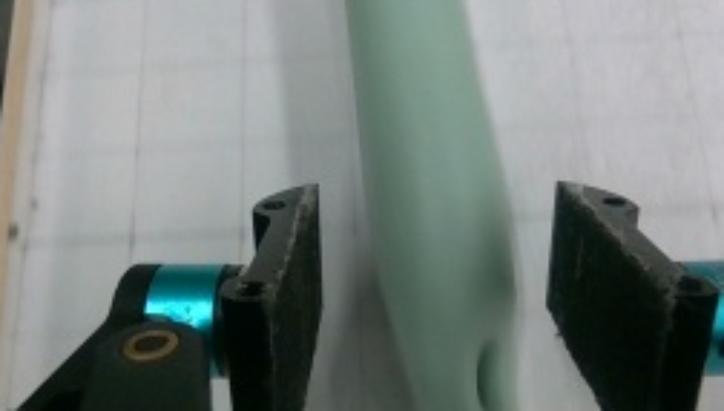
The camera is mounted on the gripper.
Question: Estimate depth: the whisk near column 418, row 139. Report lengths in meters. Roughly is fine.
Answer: Roughly 0.10 m from the viewpoint.

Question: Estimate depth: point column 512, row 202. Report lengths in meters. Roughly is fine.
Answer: Roughly 0.13 m from the viewpoint.

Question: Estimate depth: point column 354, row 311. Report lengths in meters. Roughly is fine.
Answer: Roughly 0.12 m from the viewpoint.

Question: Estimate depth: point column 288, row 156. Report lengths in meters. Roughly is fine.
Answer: Roughly 0.13 m from the viewpoint.

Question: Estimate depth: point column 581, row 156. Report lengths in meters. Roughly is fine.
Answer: Roughly 0.13 m from the viewpoint.

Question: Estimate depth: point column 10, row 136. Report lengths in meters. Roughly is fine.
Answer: Roughly 0.15 m from the viewpoint.

